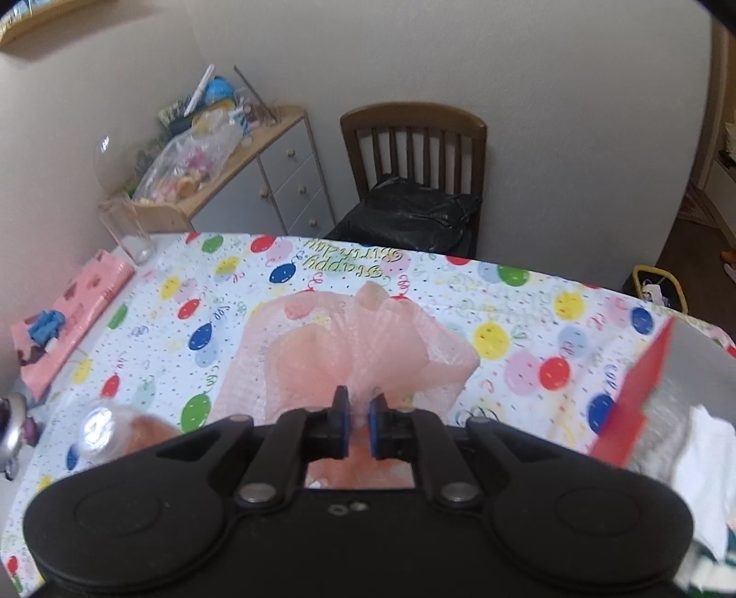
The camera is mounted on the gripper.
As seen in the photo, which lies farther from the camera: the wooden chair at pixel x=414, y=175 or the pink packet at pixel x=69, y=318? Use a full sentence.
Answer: Of the wooden chair at pixel x=414, y=175 and the pink packet at pixel x=69, y=318, the one sitting further away is the wooden chair.
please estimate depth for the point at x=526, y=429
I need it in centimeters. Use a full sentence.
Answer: The estimated depth of the point at x=526, y=429 from the camera is 28.4 centimeters.
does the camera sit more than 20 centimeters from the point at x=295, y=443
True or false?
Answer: false
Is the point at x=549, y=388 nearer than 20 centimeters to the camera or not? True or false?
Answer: false
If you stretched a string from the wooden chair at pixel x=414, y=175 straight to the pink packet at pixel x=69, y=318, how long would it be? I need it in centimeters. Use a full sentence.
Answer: A straight line from the wooden chair at pixel x=414, y=175 to the pink packet at pixel x=69, y=318 would be 102.7 centimeters long.
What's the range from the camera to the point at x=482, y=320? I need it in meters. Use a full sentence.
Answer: The depth of the point at x=482, y=320 is 0.372 meters.
